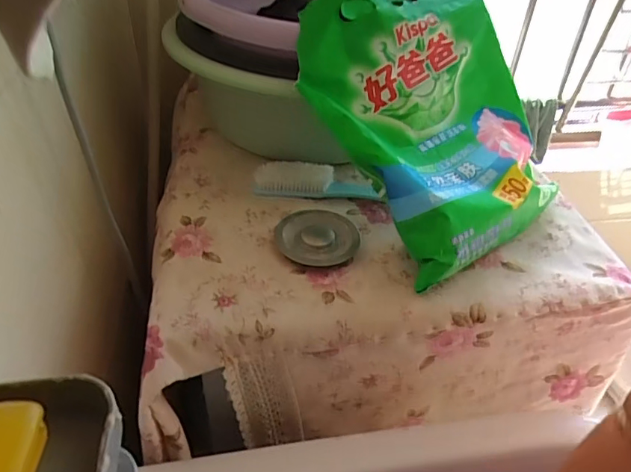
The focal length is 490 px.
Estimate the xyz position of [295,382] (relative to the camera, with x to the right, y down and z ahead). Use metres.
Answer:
(-0.018, 0.132, 0.442)

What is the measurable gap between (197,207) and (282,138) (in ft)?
0.411

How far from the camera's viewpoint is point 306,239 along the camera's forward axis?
18.81 inches

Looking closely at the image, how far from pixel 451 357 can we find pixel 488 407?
0.104 metres

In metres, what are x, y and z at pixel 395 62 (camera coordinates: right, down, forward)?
(0.078, -0.170, 0.478)

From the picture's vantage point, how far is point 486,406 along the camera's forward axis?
515 millimetres

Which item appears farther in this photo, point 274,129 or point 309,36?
point 274,129

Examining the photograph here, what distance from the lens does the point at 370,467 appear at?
0.415m

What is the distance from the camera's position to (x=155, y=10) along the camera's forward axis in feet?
2.139

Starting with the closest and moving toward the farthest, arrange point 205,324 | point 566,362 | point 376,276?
point 205,324, point 376,276, point 566,362

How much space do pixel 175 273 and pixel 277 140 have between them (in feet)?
0.677

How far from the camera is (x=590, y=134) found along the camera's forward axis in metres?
1.185

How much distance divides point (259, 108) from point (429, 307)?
0.273 metres

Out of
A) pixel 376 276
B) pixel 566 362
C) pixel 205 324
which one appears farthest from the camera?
pixel 566 362

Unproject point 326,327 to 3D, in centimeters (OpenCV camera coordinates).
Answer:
(0.9, 7.7, 41.0)

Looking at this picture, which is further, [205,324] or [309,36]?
[309,36]

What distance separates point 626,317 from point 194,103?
0.574 m

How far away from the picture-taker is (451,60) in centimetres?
50.2

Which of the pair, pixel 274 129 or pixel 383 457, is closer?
pixel 383 457

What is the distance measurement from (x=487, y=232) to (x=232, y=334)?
0.780 feet

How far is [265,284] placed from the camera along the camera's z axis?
433 millimetres

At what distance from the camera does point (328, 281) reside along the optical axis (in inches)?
17.63

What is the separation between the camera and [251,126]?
22.26 inches
